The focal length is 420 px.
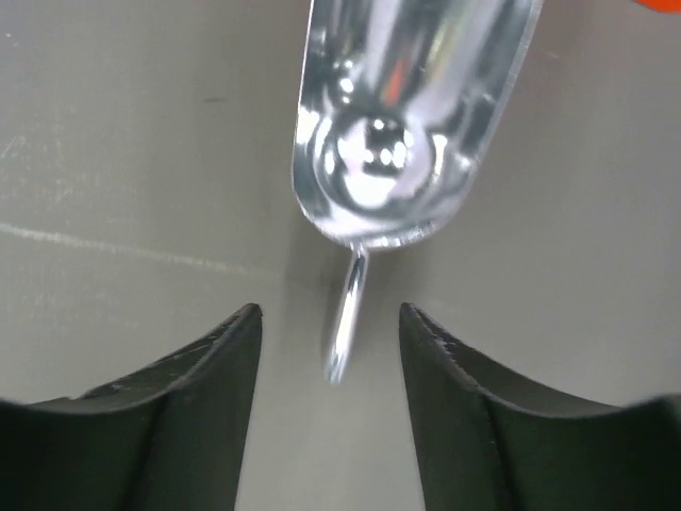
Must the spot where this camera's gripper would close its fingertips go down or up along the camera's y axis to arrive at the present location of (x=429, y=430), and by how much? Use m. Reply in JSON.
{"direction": "down", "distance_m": 0.023}

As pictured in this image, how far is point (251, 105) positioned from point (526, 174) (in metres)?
0.112

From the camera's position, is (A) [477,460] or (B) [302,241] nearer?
(A) [477,460]

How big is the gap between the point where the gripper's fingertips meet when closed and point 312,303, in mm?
32

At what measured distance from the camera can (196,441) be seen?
0.269 feet

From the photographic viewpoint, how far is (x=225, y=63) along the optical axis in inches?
6.10

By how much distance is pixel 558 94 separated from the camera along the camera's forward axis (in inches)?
6.27

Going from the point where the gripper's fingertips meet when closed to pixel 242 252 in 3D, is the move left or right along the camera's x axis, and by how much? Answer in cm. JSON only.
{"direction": "left", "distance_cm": 3.7}

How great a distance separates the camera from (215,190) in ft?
0.548

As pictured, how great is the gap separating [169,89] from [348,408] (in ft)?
0.507

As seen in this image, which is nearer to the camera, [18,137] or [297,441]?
[18,137]

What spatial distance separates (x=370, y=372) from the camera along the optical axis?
18.9 cm

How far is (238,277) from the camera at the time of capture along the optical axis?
0.176m

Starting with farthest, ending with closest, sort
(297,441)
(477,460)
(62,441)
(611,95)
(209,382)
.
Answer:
(297,441) → (611,95) → (209,382) → (477,460) → (62,441)

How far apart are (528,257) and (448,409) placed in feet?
0.365

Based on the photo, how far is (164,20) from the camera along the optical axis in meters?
0.151

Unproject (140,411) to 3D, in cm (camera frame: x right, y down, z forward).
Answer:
(-2.9, 2.2, 6.1)

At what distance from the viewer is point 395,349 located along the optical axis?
186mm

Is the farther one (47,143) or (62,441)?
(47,143)

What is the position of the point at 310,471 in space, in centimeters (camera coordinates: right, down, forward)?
(-1.5, 10.4, 20.2)

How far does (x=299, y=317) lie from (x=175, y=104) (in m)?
0.099

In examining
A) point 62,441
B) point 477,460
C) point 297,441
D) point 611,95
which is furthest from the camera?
point 297,441

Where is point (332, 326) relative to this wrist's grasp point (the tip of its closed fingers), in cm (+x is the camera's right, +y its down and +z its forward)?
(0.0, 0.9, 3.4)

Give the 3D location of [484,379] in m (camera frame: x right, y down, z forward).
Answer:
(0.029, 0.024, 0.083)

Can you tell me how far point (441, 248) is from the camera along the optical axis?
174mm

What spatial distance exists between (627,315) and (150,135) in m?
0.216

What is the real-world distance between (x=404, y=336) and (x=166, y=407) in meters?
0.087
